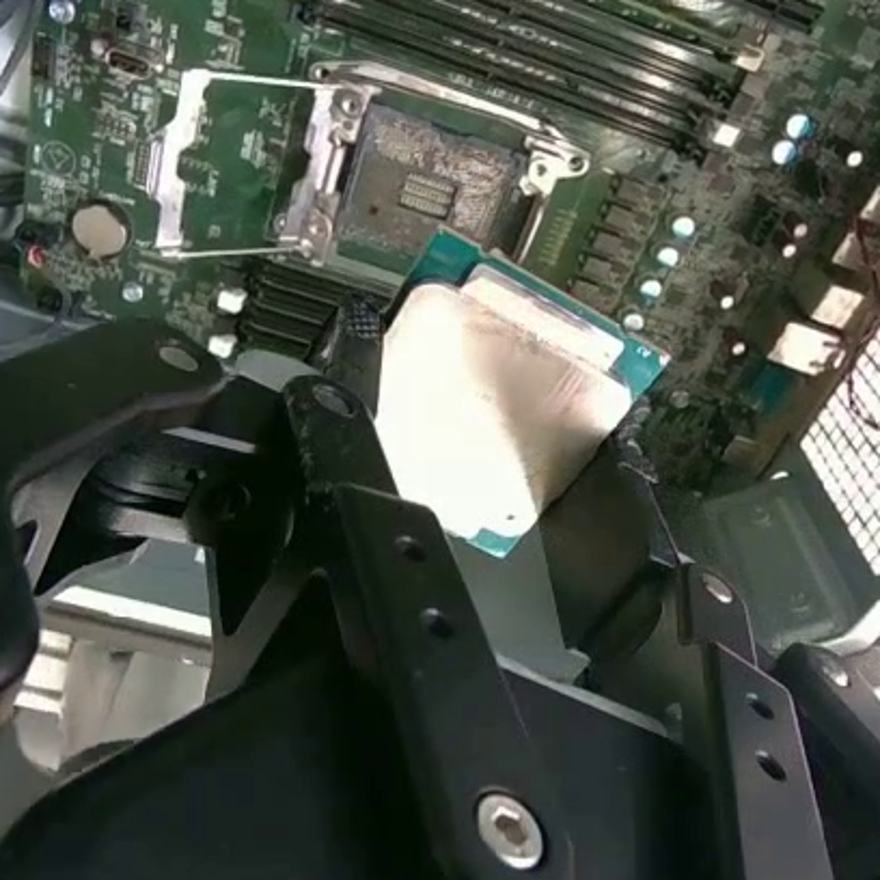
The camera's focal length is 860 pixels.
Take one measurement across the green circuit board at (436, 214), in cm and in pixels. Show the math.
Actual size ≈ 30.5 cm
Endpoints: (29, 214), (853, 214)
Size in the image = 853 − 29 = 824 px
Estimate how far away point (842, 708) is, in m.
0.103
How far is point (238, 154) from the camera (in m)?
0.307
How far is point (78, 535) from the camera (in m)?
0.098
